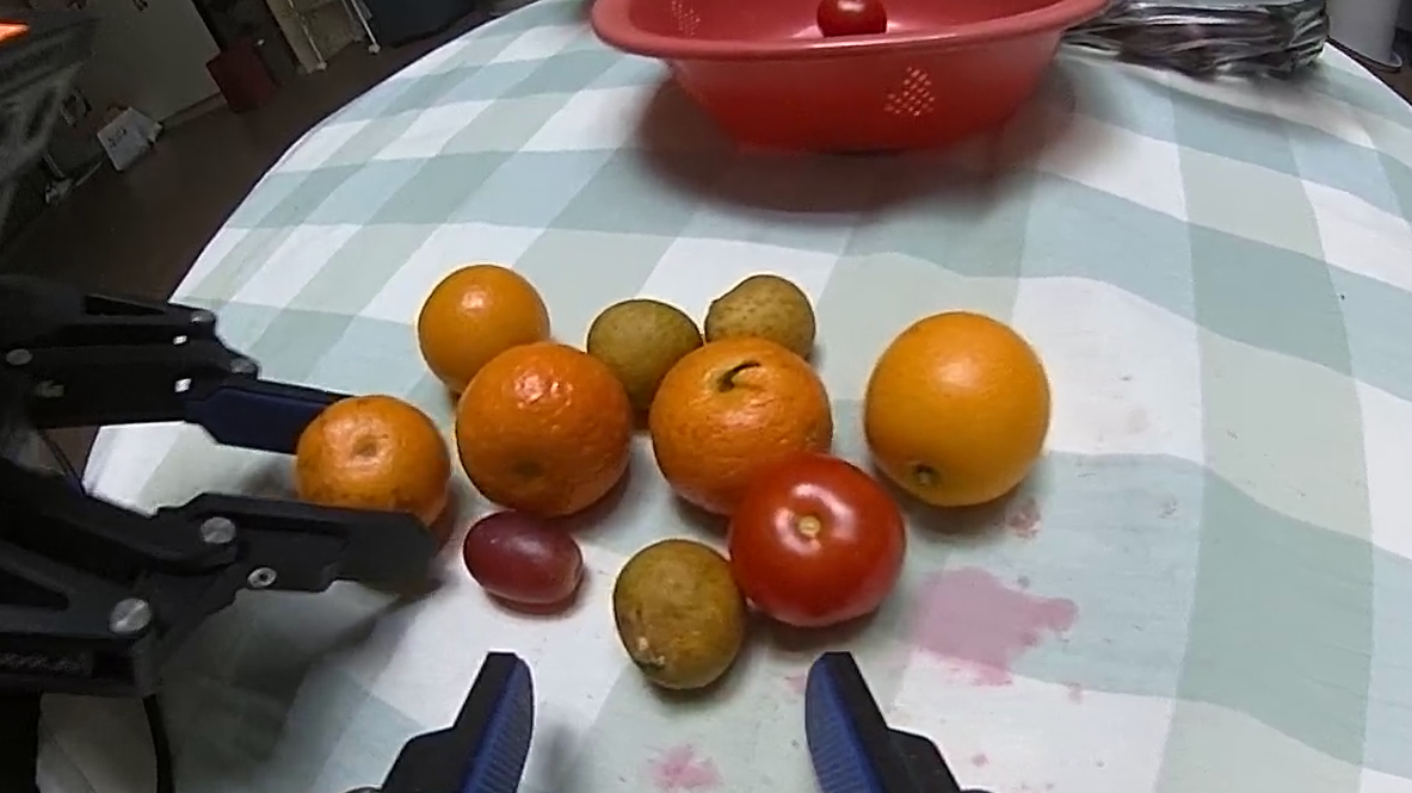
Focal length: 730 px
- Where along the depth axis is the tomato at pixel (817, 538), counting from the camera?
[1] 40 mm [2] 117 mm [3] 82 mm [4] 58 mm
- 2
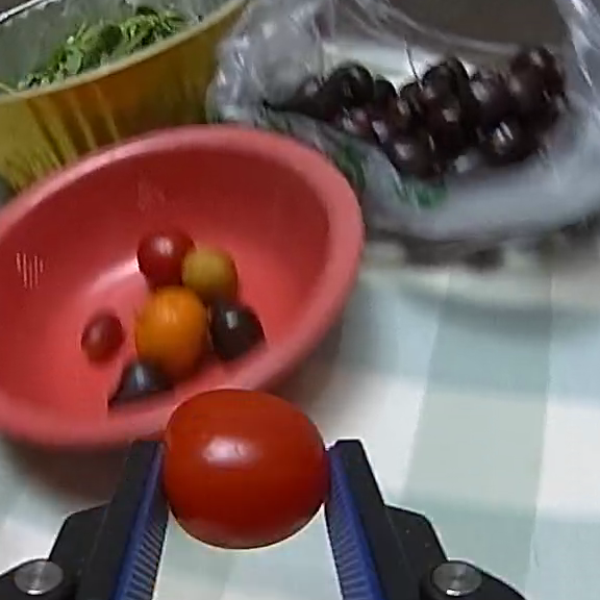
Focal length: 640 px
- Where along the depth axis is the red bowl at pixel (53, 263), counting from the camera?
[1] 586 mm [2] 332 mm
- 2
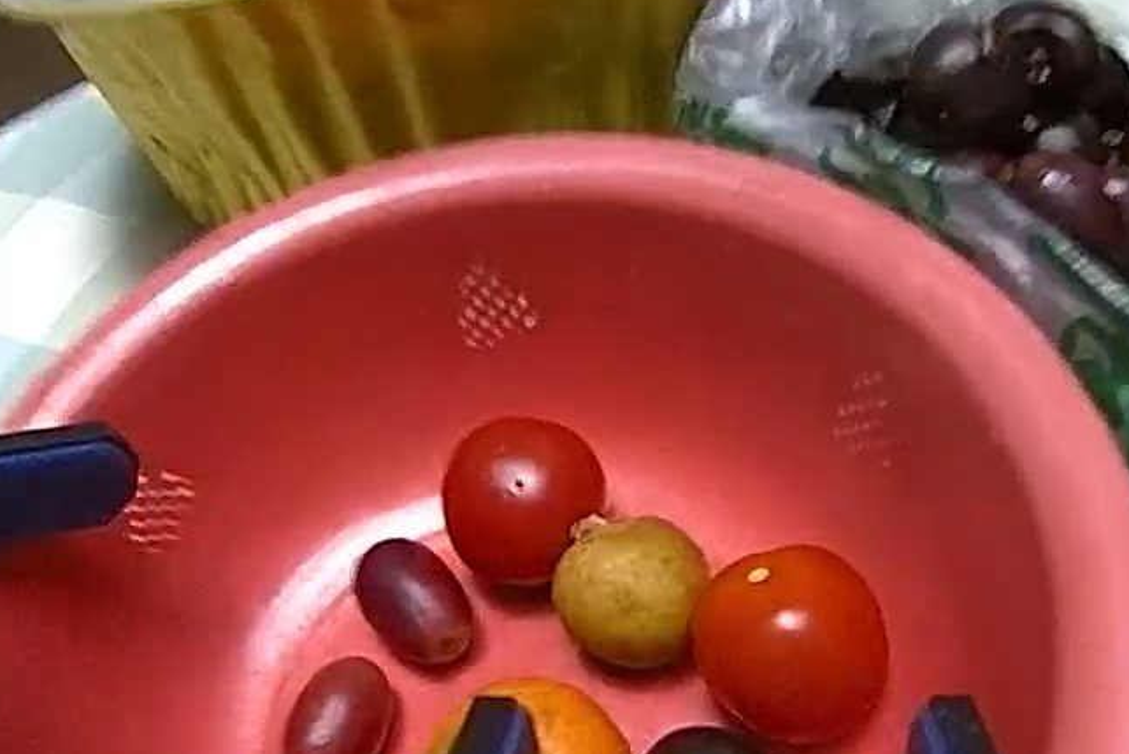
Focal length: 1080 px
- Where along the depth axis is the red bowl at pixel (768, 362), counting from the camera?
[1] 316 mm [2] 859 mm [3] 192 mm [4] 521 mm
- 3
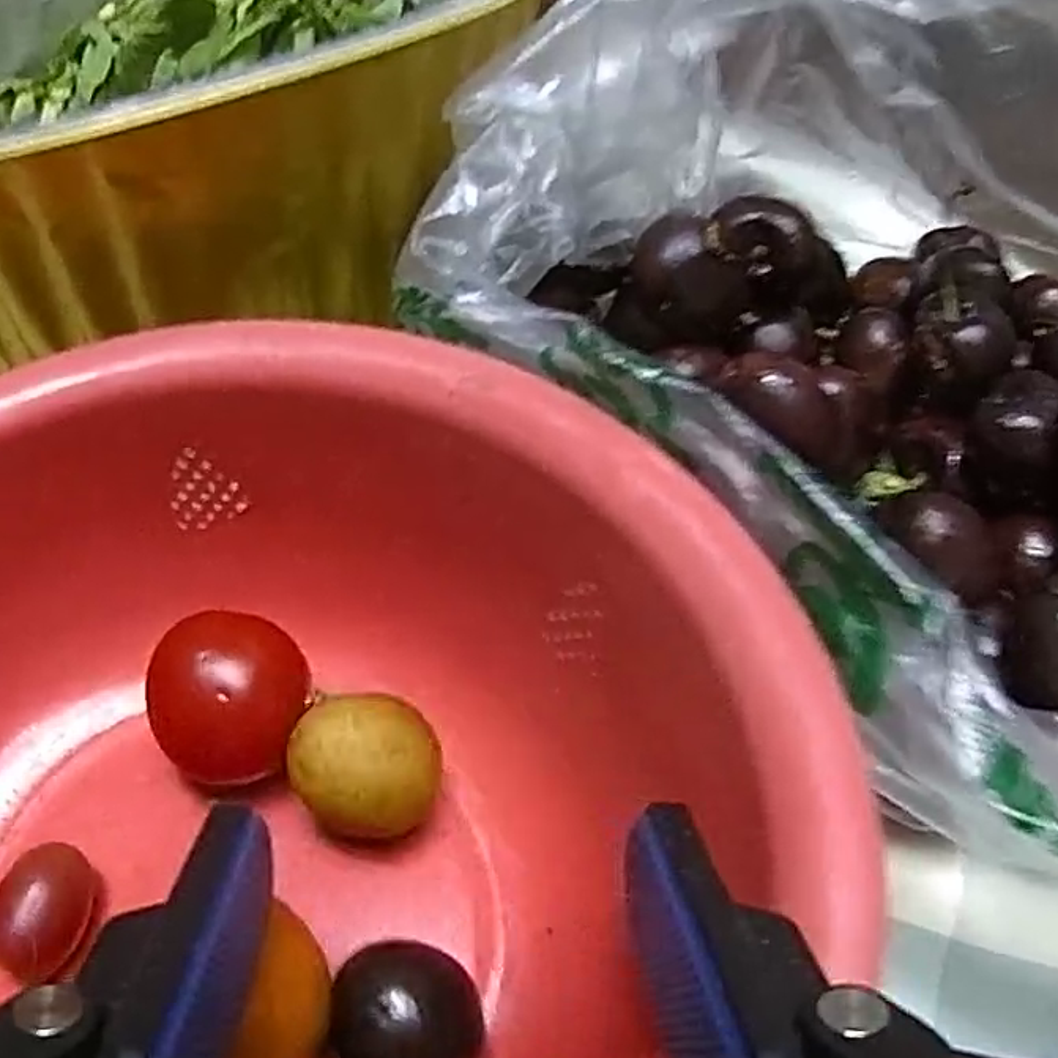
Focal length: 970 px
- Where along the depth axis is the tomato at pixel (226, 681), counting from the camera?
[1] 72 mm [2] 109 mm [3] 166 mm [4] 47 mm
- 3
